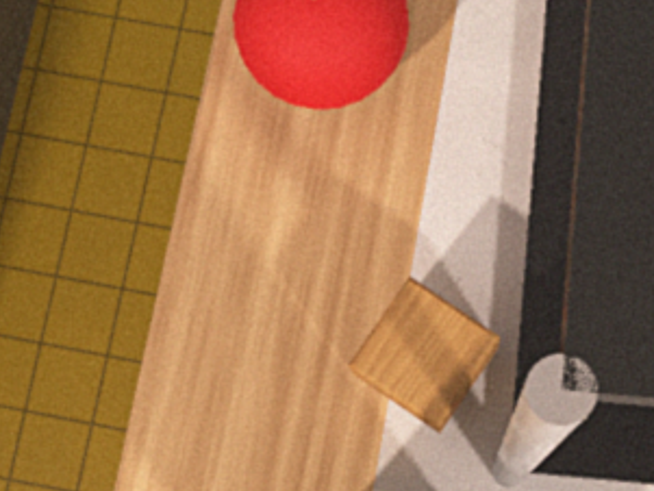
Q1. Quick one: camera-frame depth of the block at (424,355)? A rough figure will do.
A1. 22 inches or so.

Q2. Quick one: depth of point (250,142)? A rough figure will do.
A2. Somewhere near 24 inches.

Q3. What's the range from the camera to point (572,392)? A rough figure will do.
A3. Estimated at 10 inches.

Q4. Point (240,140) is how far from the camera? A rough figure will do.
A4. 24 inches.

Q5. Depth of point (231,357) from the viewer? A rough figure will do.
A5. Around 24 inches.

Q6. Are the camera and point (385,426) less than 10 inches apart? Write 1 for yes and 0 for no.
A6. 0

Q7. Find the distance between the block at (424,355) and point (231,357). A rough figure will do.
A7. Around 3 inches.

